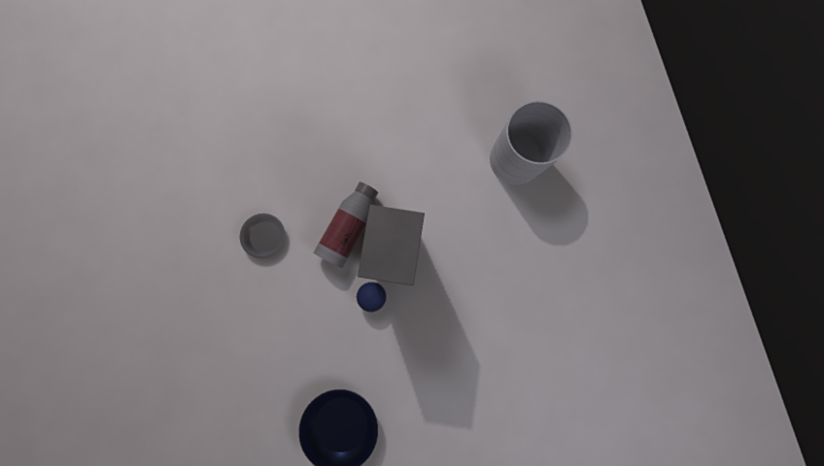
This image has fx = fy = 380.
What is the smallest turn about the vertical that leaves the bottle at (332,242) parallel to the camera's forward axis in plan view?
~27°.
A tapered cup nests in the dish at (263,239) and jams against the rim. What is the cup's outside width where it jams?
~2.2 in.
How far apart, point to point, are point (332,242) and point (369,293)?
~3.2 in.
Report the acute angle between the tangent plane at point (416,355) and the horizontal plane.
~0°.
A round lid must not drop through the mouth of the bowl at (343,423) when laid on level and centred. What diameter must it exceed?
~3.7 in.
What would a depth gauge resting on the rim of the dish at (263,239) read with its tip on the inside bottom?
~0.4 in.
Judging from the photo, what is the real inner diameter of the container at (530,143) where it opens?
~2.9 in.
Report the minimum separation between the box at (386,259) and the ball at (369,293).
~0.2 in.
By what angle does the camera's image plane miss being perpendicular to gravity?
~7°.
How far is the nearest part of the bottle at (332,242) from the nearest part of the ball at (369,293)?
~1.4 in.
